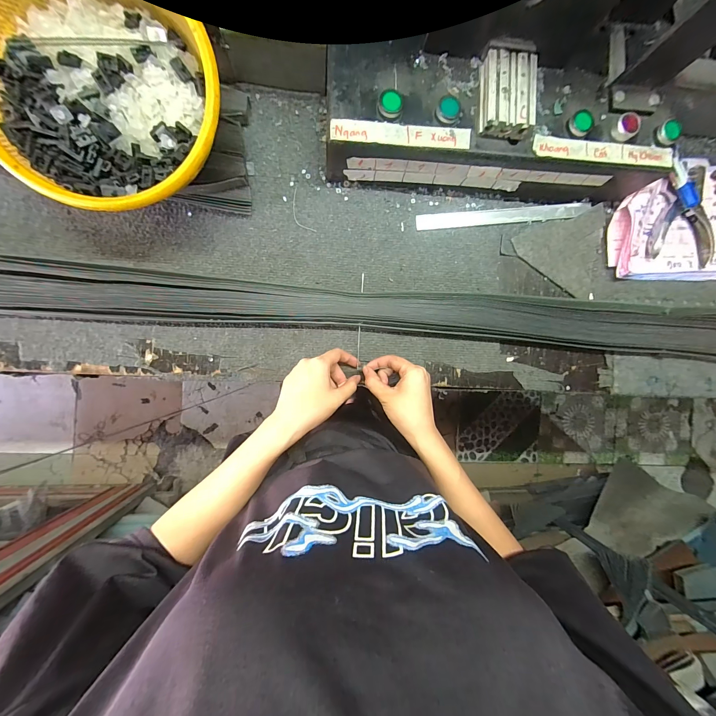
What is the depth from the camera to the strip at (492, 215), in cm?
45.5
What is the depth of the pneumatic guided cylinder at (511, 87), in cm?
35.9
